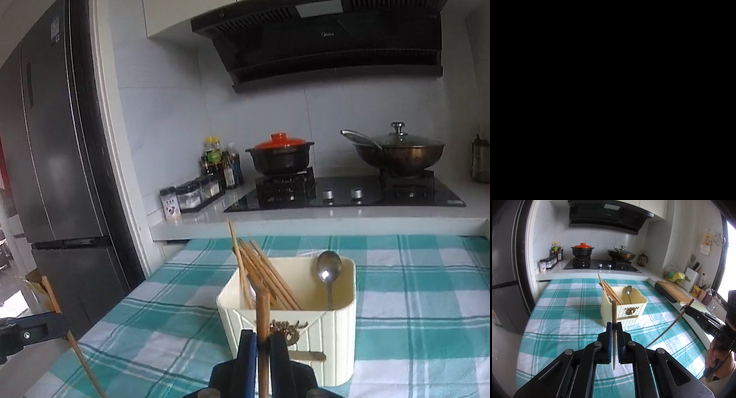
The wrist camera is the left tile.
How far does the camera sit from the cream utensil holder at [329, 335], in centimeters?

27.4 centimeters or so.

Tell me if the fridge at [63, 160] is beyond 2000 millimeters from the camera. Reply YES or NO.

NO.

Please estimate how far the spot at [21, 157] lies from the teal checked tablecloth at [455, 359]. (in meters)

Roughly 1.726 meters.

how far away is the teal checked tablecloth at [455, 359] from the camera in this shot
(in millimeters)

271 millimeters, roughly.

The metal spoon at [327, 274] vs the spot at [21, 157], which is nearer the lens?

The metal spoon at [327, 274], it seems.

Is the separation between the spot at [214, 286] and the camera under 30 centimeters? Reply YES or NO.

NO.

